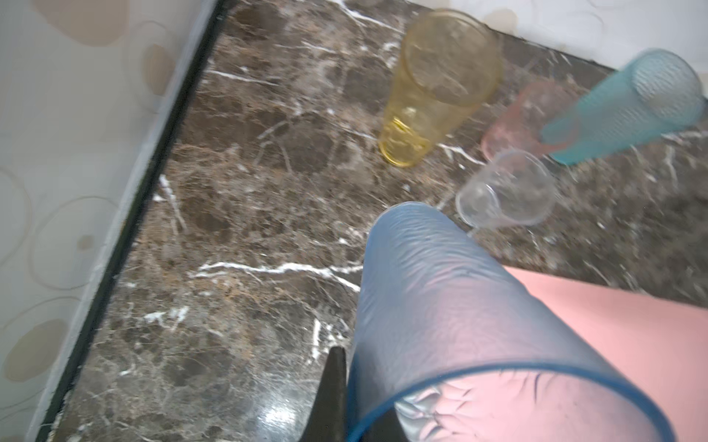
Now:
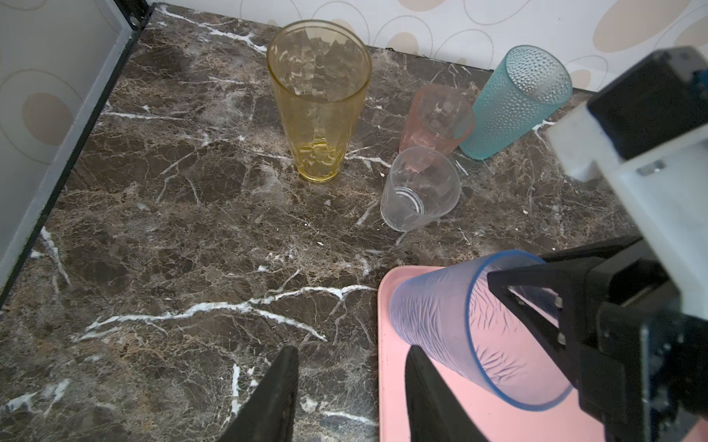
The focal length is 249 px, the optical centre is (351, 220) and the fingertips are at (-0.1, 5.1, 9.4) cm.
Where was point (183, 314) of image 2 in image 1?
[276, 270]
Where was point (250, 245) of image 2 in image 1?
[333, 217]
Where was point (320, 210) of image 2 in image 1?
[398, 194]
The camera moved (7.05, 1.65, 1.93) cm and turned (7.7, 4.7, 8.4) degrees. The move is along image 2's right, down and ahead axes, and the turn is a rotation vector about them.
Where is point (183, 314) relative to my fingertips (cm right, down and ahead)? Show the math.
In image 1: (276, 270)
Lens distortion: small
Without the rotation = (276, 270) rotated by (-7.7, -4.7, -8.4) degrees = (261, 321)
Disparity in x = 261 - 183 = 78 px
Pixels from centre = 261 - 351 = -90 px
Depth = (focal length * move right - pixels from centre * move ahead) / disparity = (249 * 7.05 - (-90) * 1.93) / 78 = (1755.45 - (-173.7)) / 78 = 1929.15 / 78 = 24.7 cm
Right of the camera ≈ -16.7 cm
Down from the camera ≈ 8.7 cm
From the fingertips = (right, down, depth) - fingertips = (-16.7, 8.7, 24.7) - (-0.1, 5.1, 9.4) = (-16.6, 3.6, 15.3) cm
Between the fingers? no
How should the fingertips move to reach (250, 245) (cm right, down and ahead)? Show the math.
In image 1: (333, 217)
Lens distortion: small
Without the rotation = (333, 217) rotated by (-7.7, -4.7, -8.4) degrees = (314, 255)
Disparity in x = 314 - 250 = 64 px
Pixels from centre = 314 - 351 = -37 px
Depth = (focal length * move right - pixels from centre * move ahead) / disparity = (249 * 7.05 - (-37) * 1.93) / 64 = (1755.45 - (-71.41)) / 64 = 1826.86 / 64 = 28.5 cm
Right of the camera ≈ -11.7 cm
Down from the camera ≈ 2.6 cm
From the fingertips = (right, down, depth) - fingertips = (-11.7, 2.6, 28.5) - (-0.1, 5.1, 9.4) = (-11.6, -2.5, 19.1) cm
Between the fingers? no
